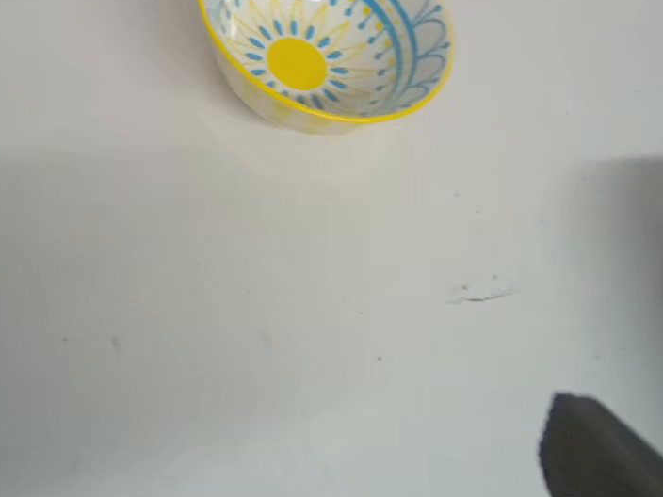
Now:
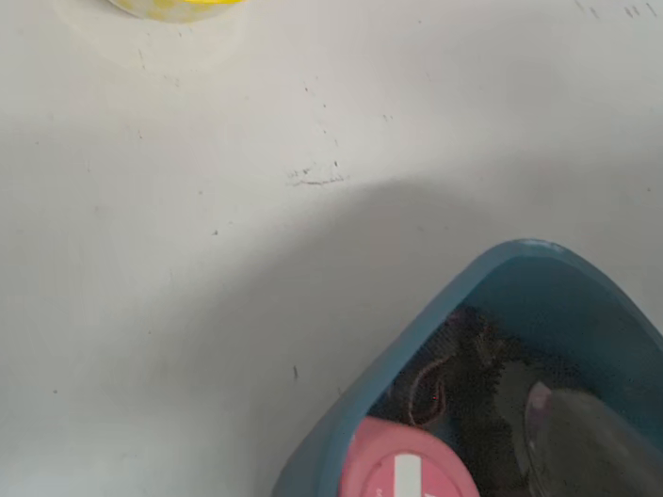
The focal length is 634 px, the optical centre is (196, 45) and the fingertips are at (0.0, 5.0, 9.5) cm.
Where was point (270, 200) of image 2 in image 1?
[433, 319]
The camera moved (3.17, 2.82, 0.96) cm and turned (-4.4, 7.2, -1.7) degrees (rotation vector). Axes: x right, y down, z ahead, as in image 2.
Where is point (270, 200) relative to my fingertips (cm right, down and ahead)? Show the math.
In image 1: (433, 319)
Lens distortion: small
Corrected for the turn = (433, 319) rotated by (4.4, -7.2, 1.7) degrees = (334, 260)
Parallax in x = 334 - 270 = 64 px
Pixels from centre = 334 - 196 = 138 px
Depth = (focal length · move right - pixels from centre · move ahead) / parallax = (634 · 3.17 - 138 · 0.96) / 64 = (2009.78 - 132.48) / 64 = 1877.3 / 64 = 29.3 cm
Right of the camera ≈ 3.4 cm
Down from the camera ≈ 6.7 cm
Offset = (right, down, depth) - fingertips = (3.4, 6.7, 29.3) - (0.0, 5.0, 9.5) = (3.4, 1.7, 19.8) cm
Between the fingers? no
